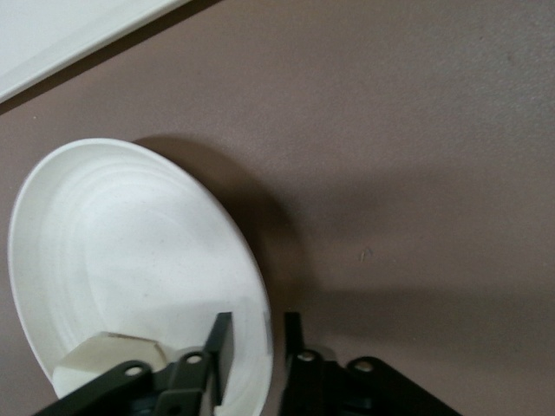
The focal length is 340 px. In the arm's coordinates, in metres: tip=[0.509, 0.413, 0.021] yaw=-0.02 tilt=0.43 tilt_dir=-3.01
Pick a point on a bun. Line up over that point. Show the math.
Bun: pixel (105, 359)
Where the gripper would land: (265, 322)
Error right in the picture: about -0.106 m
Error up in the picture: about -0.041 m
Picture right, in the arm's axes = (cos(yaw), sin(yaw)) = (cos(-0.02), sin(-0.02)) = (1.000, -0.020)
Picture up, in the arm's axes = (-sin(yaw), cos(yaw)) = (0.020, 1.000)
Move = error right * picture right + error up * picture up = -0.106 * (1.000, -0.020) + (-0.041) * (0.020, 1.000) = (-0.107, -0.039) m
Goal = tip + move = (0.509, 0.413) + (-0.107, -0.039) = (0.402, 0.374) m
Distance to move = sqrt((-0.107)^2 + (-0.039)^2) = 0.114 m
Lined up before moving (within 0.02 m)? 0.114 >= 0.02, so no
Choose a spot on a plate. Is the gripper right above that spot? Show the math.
Plate: pixel (131, 251)
Where the gripper would land: (265, 322)
Error right in the picture: about -0.098 m
Error up in the picture: about 0.025 m
Picture right, in the arm's axes = (cos(yaw), sin(yaw)) = (cos(-0.02), sin(-0.02)) = (1.000, -0.020)
Picture up, in the arm's axes = (-sin(yaw), cos(yaw)) = (0.020, 1.000)
Move = error right * picture right + error up * picture up = -0.098 * (1.000, -0.020) + 0.025 * (0.020, 1.000) = (-0.098, 0.027) m
Goal = tip + move = (0.509, 0.413) + (-0.098, 0.027) = (0.411, 0.440) m
Distance to move = sqrt((-0.098)^2 + 0.027^2) = 0.102 m
Lined up (within 0.02 m)? 0.102 >= 0.02, so no
